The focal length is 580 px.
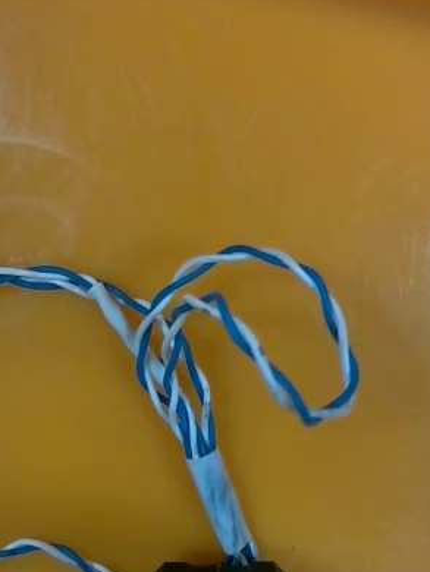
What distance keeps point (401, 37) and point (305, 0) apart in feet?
0.060

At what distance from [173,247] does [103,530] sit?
0.054m

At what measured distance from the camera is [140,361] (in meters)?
0.104

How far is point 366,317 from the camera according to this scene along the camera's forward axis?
0.348 feet

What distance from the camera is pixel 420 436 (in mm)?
108

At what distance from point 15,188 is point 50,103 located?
16mm

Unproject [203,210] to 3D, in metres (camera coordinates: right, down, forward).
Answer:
(-0.002, -0.013, 0.103)

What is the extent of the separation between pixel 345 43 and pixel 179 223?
43 millimetres

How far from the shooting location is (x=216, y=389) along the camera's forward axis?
4.16 inches

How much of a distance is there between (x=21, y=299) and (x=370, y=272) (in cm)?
6.3

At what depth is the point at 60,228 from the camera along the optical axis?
102mm

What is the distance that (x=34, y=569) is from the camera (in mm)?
106

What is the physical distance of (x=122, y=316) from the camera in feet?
0.340

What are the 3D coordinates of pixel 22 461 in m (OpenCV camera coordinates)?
(-0.035, 0.032, 0.105)

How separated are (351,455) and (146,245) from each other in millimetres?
54

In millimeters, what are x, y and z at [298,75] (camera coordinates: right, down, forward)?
(15, -37, 102)

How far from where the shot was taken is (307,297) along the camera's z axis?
0.346 ft

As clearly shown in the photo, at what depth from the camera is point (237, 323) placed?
10.5cm
